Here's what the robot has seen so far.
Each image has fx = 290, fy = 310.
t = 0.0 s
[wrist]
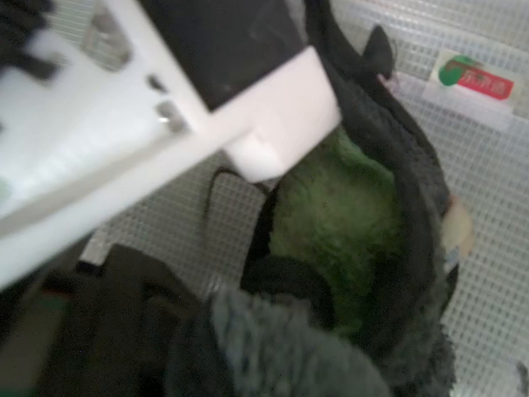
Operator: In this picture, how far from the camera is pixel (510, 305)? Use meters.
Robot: 0.096 m
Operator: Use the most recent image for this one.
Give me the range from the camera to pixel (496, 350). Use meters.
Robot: 0.098 m
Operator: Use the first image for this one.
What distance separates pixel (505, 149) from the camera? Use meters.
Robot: 0.093 m
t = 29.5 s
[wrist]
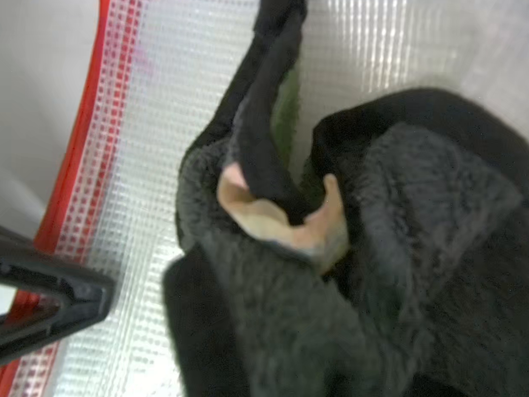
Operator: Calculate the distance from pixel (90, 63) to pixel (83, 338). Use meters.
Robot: 0.100 m
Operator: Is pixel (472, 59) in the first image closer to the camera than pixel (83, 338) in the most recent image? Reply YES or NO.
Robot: YES
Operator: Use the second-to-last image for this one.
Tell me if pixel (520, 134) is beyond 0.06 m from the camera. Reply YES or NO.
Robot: YES
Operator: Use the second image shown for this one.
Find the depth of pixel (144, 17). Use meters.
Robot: 0.116 m
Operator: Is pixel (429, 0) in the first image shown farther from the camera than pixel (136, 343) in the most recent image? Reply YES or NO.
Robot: NO
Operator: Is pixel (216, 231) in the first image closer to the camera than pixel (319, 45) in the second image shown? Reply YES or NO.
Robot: NO
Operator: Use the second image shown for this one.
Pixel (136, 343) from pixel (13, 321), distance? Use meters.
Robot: 0.039 m
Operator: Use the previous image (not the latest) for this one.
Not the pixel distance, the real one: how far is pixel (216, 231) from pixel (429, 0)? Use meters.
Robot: 0.128 m
